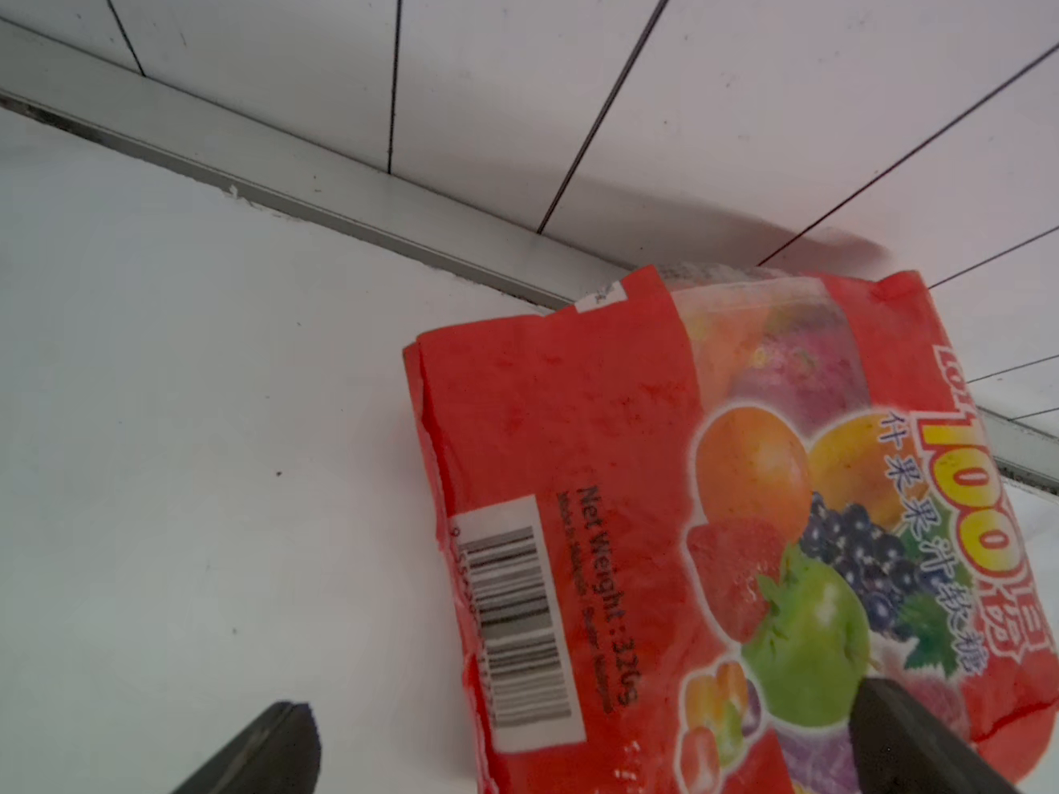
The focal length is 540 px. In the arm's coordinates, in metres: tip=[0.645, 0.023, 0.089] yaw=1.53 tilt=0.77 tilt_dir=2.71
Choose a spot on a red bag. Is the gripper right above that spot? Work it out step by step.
Red bag: pixel (727, 529)
Where the gripper would land: (521, 696)
Error right in the image ≈ 0.048 m
Error up in the image ≈ 0.032 m
Image right, in the arm's axes = (cos(yaw), sin(yaw)) = (cos(1.53), sin(1.53)) = (0.041, 0.999)
Image up, in the arm's axes = (-sin(yaw), cos(yaw)) = (-0.999, 0.041)
Move = error right × image right + error up × image up = 0.048 × (0.041, 0.999) + 0.032 × (-0.999, 0.041) = (-0.030, 0.049) m
Target = tip + move = (0.645, 0.023) + (-0.030, 0.049) = (0.615, 0.072) m
Length of the move = √((-0.030)² + 0.049²) = 0.057 m
Lined up (within 0.02 m)? 0.057 ≥ 0.02, so no
